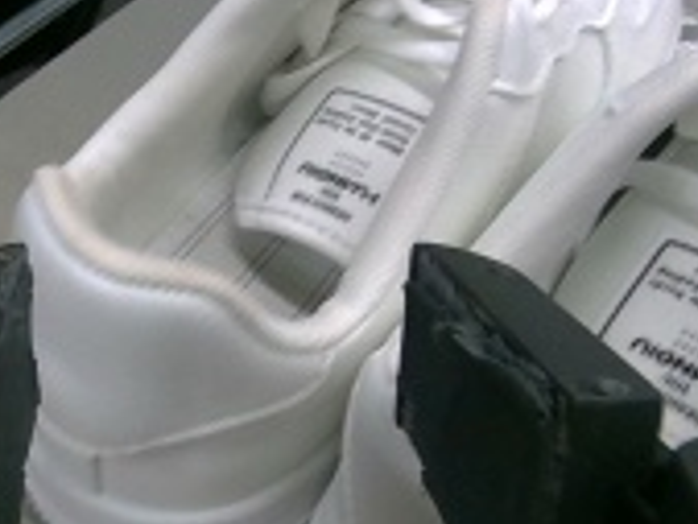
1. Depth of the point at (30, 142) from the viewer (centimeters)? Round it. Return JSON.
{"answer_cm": 31}
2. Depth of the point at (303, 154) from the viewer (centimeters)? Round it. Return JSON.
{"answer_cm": 23}
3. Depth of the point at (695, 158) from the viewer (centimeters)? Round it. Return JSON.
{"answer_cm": 22}
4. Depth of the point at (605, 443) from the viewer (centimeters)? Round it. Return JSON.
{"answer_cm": 8}
